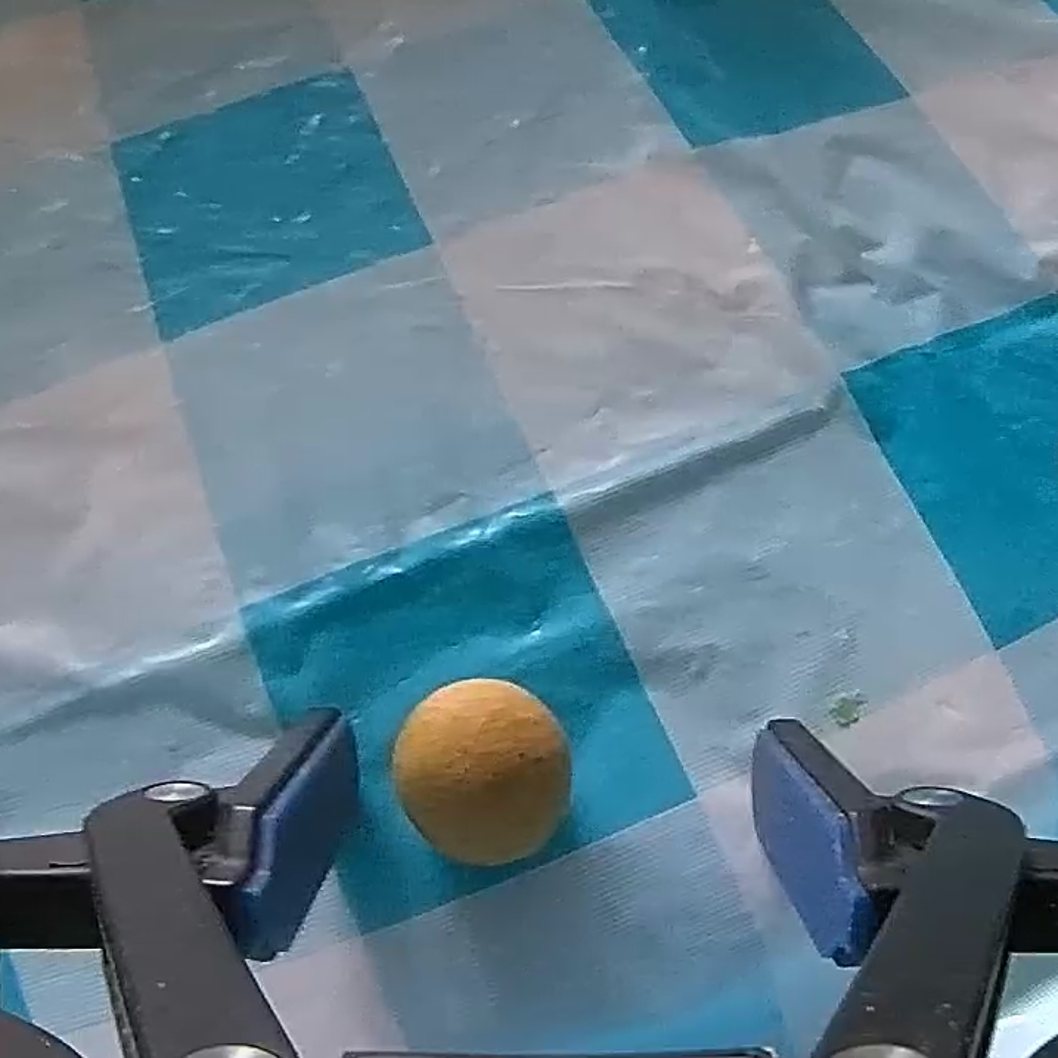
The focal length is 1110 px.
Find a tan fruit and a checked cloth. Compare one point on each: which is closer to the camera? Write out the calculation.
Tan fruit: at (480, 768), depth ≈ 14.9 cm
Checked cloth: at (297, 204), depth ≈ 21.3 cm
Depths: 14.9 < 21.3
Answer: tan fruit
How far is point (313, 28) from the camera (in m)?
0.235
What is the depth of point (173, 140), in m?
0.221
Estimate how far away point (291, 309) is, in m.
0.203
